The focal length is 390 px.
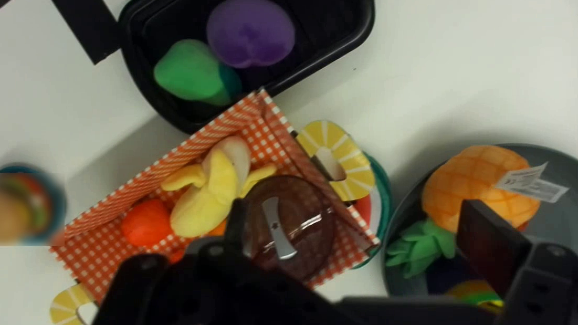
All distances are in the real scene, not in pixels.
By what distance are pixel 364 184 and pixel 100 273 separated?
11.02 inches

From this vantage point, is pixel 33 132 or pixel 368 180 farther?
pixel 33 132

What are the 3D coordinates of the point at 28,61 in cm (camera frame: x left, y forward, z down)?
(29.4, 42.6, -11.4)

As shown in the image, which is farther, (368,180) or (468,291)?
(468,291)

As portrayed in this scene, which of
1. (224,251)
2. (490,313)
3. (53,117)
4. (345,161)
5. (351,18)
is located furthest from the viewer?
(53,117)

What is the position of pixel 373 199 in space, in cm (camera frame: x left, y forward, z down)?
(-8.5, 39.1, 3.7)

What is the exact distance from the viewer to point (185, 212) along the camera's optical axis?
0.39 meters

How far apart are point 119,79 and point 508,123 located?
16.66 inches

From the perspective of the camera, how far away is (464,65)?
40.4 cm

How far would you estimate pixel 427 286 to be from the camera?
0.42 m

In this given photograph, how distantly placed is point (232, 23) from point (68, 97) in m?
0.22

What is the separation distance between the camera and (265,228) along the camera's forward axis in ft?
1.29

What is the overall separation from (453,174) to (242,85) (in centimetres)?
22.4

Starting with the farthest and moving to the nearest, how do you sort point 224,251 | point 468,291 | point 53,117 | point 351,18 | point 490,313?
point 53,117
point 351,18
point 468,291
point 224,251
point 490,313

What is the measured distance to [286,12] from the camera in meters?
0.40

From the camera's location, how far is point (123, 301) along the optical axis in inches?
3.63

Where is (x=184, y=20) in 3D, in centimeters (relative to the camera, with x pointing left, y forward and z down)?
(11.1, 40.4, -15.0)

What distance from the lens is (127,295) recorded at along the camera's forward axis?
94 millimetres

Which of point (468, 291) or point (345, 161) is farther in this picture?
point (468, 291)

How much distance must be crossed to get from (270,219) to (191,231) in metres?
0.09

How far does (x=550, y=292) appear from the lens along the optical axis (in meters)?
0.09

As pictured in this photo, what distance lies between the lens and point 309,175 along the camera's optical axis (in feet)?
1.27

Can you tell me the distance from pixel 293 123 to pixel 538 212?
0.919 ft
